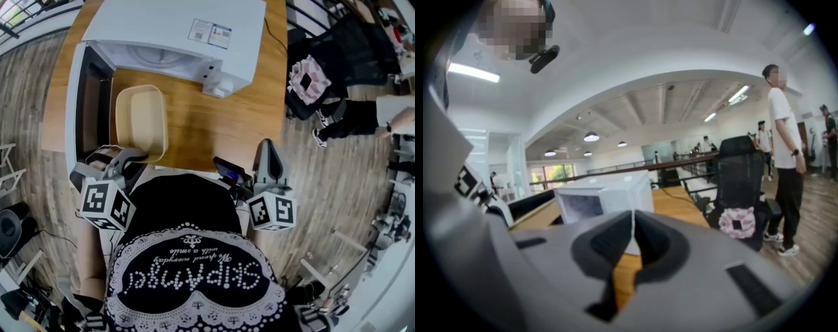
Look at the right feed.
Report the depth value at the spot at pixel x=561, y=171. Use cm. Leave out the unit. 476.8
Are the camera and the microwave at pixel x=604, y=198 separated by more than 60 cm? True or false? False.
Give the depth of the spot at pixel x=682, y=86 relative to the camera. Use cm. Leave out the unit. 285.3
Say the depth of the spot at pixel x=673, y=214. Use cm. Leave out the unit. 46.5
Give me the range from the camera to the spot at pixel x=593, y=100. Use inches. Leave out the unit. 52.2
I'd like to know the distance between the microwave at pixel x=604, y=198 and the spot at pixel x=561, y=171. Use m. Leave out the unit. 6.017
